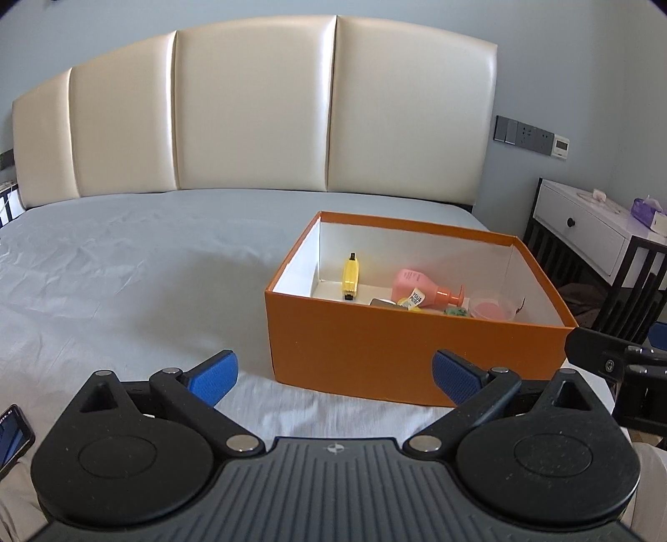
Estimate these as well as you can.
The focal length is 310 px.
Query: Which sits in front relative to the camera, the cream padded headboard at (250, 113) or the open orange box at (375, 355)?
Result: The open orange box
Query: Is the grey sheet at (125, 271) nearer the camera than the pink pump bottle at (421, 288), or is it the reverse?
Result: The pink pump bottle
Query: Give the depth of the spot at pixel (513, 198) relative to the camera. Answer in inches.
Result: 37.8 inches
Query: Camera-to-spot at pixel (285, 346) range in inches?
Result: 11.4 inches
